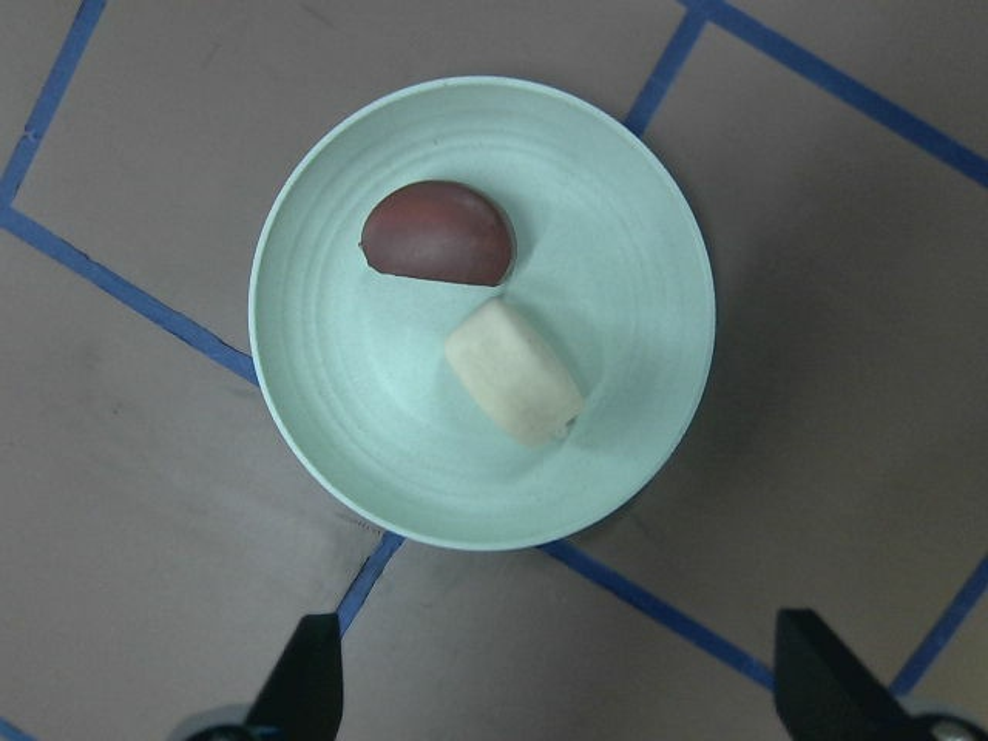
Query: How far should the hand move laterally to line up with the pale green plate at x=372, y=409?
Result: For the pale green plate at x=372, y=409: 7.1 centimetres left.
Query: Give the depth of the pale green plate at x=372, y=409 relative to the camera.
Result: 33.3 centimetres or so.
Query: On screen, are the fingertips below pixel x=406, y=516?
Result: Yes.
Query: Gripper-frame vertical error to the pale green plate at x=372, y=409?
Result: Just 2.2 centimetres up.
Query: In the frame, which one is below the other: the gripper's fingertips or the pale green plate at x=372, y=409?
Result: The gripper's fingertips appear below the pale green plate at x=372, y=409 in the frame.
